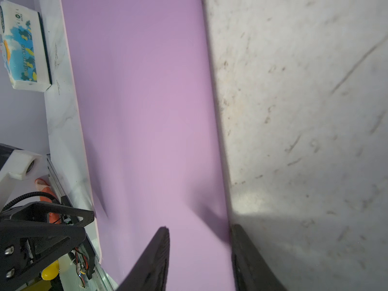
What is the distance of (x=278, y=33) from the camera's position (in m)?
0.067

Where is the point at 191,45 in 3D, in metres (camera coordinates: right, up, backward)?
(-0.001, 0.053, -0.092)

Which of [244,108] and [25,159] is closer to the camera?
[244,108]

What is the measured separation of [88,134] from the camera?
23.9 centimetres

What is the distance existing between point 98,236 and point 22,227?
0.130 meters

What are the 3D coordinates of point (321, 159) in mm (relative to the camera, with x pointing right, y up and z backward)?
(51, -5, -64)

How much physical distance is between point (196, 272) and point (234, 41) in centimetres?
14.3

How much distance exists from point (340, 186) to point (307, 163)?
1.3 centimetres

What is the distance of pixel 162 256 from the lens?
7.9 centimetres

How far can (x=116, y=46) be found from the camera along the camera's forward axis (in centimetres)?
14.3

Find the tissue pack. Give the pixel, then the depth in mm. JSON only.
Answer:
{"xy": [23, 48], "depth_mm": 328}

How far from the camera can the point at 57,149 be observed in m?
0.426

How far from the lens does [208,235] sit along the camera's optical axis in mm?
109

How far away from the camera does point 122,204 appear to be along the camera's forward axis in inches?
7.39

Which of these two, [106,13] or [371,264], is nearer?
[371,264]

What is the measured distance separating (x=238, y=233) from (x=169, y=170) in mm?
60

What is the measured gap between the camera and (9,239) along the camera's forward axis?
16.8 cm

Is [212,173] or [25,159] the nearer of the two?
[212,173]
